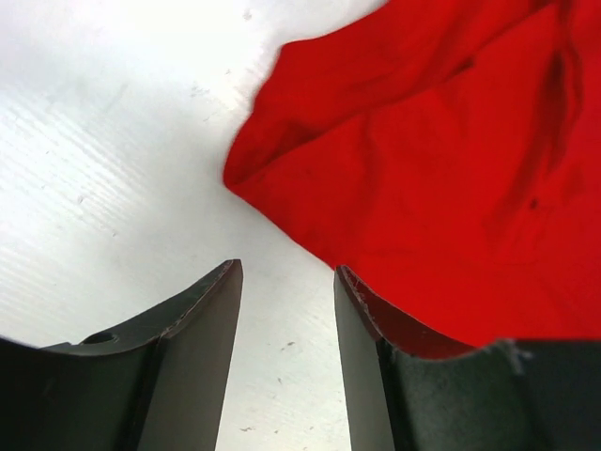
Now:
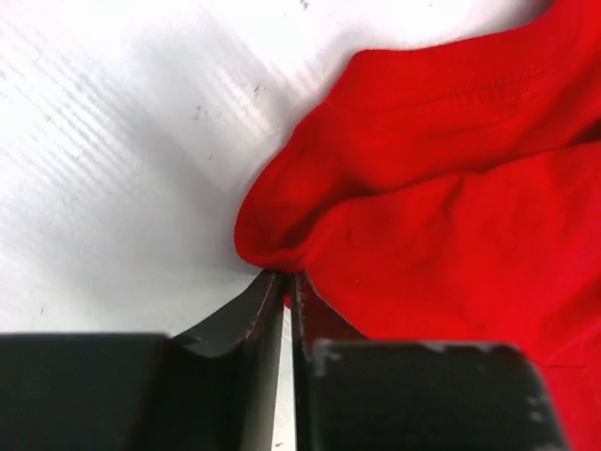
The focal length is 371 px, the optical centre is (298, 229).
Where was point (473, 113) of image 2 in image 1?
[377, 70]
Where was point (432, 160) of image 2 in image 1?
[356, 106]
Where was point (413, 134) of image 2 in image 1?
[338, 90]
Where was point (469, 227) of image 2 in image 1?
[396, 153]
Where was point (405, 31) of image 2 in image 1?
[317, 24]
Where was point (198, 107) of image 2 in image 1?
[193, 88]
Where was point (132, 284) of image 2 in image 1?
[166, 213]
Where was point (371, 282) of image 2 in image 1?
[332, 201]
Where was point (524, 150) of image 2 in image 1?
[425, 92]
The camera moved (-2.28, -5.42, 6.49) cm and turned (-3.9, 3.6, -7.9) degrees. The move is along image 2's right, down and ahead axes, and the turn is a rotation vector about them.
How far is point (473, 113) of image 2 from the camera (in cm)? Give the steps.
Match in image 1: (377, 70)
Lens distortion: small
Without the rotation = (377, 70) rotated by (3.9, -3.6, 7.9) degrees = (378, 53)
Shift in x = 378 − 473 = -95 px
Pixels from centre = 378 − 298 = 80 px
Depth = (focal length × move right − pixels from centre × move ahead) / shift = (371 × (-2.28) − 80 × 6.49) / (-95) = (-845.88 − 519.2) / (-95) = -1365.08 / (-95) = 14.4 cm
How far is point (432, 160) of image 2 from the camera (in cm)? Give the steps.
Match in image 1: (356, 106)
Lens distortion: small
Without the rotation = (356, 106) rotated by (3.9, -3.6, 7.9) degrees = (352, 86)
Shift in x = 352 − 432 = -80 px
Pixels from centre = 352 − 298 = 54 px
Depth = (focal length × move right − pixels from centre × move ahead) / shift = (371 × (-2.28) − 54 × 6.49) / (-80) = (-845.88 − 350.46) / (-80) = -1196.34 / (-80) = 15.0 cm
